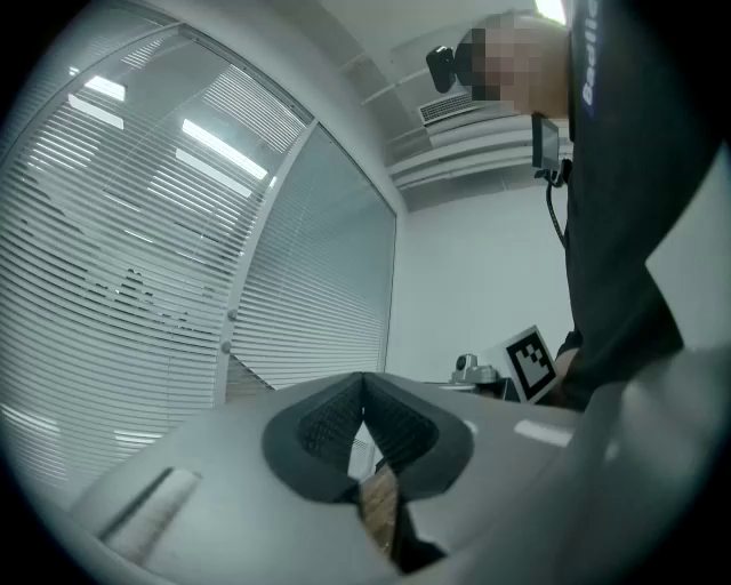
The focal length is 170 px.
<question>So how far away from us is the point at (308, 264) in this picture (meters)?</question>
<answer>0.664</answer>
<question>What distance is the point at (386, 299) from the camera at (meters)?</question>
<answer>1.086</answer>
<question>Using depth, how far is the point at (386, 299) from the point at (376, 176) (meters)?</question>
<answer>0.866</answer>
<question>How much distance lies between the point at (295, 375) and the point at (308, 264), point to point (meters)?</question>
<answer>0.429</answer>
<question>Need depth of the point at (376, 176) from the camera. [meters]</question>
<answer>1.083</answer>
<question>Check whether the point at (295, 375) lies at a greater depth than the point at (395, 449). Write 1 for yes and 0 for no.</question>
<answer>1</answer>
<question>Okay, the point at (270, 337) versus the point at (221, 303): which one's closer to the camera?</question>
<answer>point at (221, 303)</answer>
